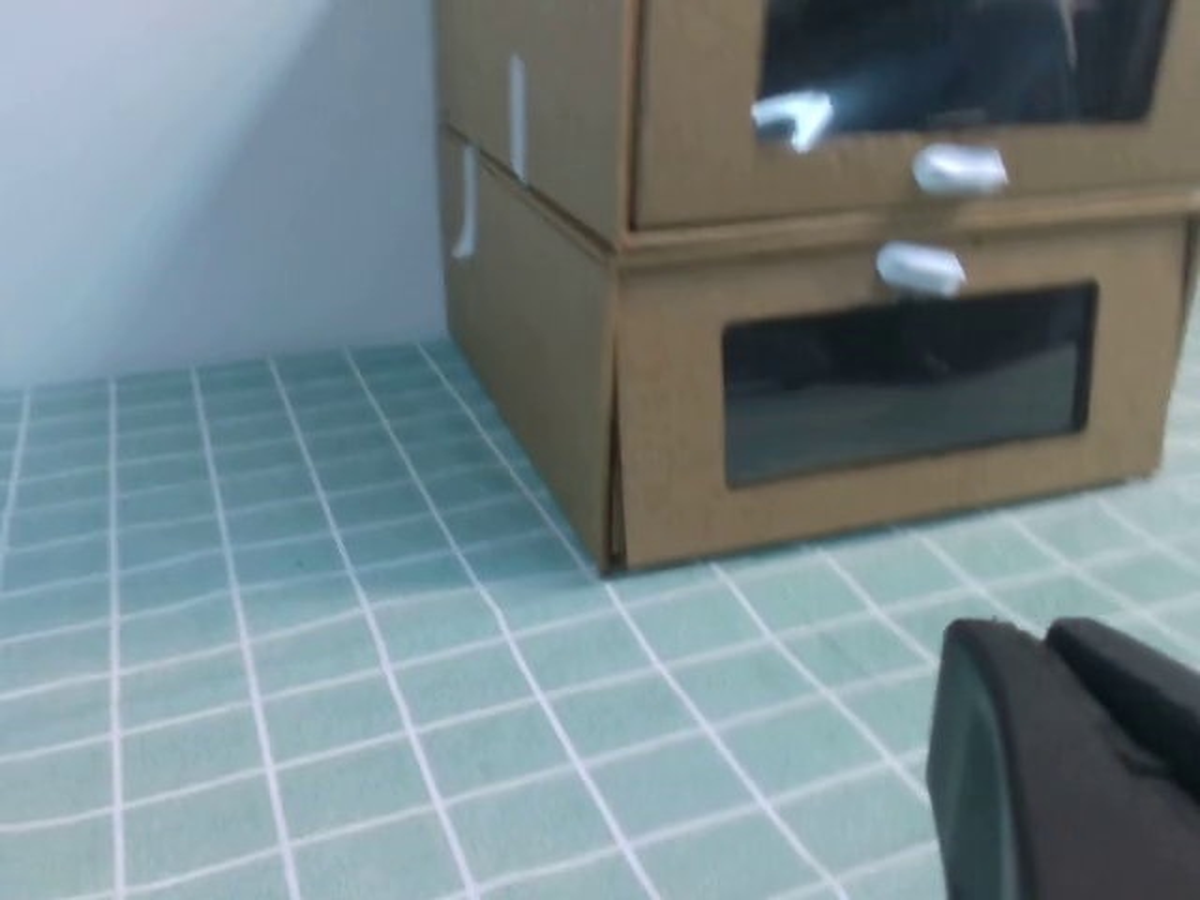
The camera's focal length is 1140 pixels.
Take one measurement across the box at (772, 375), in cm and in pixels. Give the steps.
True size ≈ 39.9 cm
Opposite edges: (460, 343), (1165, 416)
Size in the image = √((1165 - 460)² + (416 - 343)²) = 709 px
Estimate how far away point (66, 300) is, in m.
0.69
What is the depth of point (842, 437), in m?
0.49
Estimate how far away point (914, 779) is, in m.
0.37
